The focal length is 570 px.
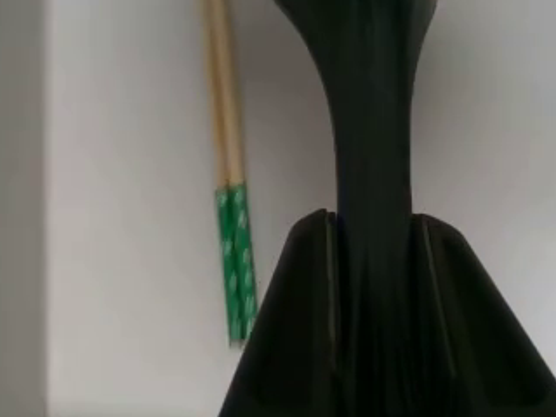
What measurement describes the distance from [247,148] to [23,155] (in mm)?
96

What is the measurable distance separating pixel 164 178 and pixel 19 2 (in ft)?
0.301

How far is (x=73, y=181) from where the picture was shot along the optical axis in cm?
27.3

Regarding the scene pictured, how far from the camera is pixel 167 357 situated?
0.275 metres

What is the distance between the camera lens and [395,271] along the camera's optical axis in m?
0.112

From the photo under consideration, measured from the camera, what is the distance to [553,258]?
240 millimetres

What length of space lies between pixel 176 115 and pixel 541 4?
16.7cm

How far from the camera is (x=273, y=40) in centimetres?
25.7

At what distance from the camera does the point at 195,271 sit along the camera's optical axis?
0.268 metres

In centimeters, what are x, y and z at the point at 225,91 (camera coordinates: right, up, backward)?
(-2.3, 5.1, -25.6)

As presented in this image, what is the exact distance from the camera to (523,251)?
9.53 inches

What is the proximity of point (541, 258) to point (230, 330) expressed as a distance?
0.146 m

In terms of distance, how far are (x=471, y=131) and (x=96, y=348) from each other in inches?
8.09

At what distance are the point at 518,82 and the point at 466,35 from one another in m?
0.030

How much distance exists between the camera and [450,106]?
24.5cm

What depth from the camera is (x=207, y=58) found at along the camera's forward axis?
10.12 inches

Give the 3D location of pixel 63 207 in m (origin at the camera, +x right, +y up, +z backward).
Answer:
(-0.100, 0.000, -0.275)

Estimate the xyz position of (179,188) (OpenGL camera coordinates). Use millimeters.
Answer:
(-45, 9, -268)
